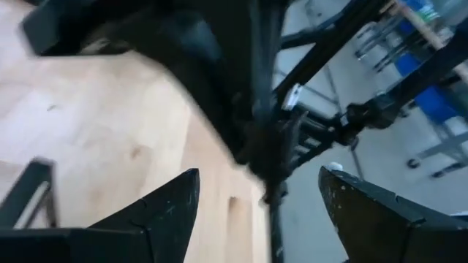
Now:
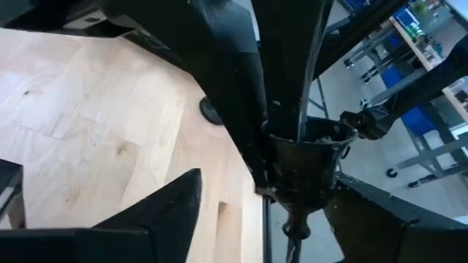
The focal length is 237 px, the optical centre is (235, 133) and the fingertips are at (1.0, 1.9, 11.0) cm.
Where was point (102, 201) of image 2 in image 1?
[122, 200]
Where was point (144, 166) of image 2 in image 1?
[157, 167]
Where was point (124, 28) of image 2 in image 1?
[124, 49]
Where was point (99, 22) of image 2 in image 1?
[104, 45]
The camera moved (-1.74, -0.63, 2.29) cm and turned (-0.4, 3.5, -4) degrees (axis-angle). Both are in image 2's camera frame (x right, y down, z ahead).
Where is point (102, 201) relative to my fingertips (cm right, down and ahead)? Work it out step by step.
Same point in image 1: (122, 200)
Lens distortion: small
With the camera's turn undone = (122, 200) rotated by (0.4, -3.5, 4) degrees = (99, 192)
Parallax in y = 192 − 201 = -9 px, too small to triangulate
Depth ≈ 28.3 cm
Right of the camera ≈ -16.1 cm
Down from the camera ≈ 8.2 cm
Offset = (right, down, depth) − fingertips = (-16.1, 8.2, 28.3) − (1.0, 1.9, 11.0) = (-17.1, 6.3, 17.3) cm
Between the fingers? no
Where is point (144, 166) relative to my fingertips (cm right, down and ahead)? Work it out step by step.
Same point in image 1: (157, 167)
Lens distortion: small
With the camera's turn undone = (157, 167) rotated by (0.4, -3.5, 4) degrees = (138, 160)
Parallax in x = 138 − 144 = -6 px, too small to triangulate
Depth ≈ 33.5 cm
Right of the camera ≈ -13.0 cm
Down from the camera ≈ 4.6 cm
Offset = (right, down, depth) − fingertips = (-13.0, 4.6, 33.5) − (1.0, 1.9, 11.0) = (-14.0, 2.7, 22.5) cm
Between the fingers? no
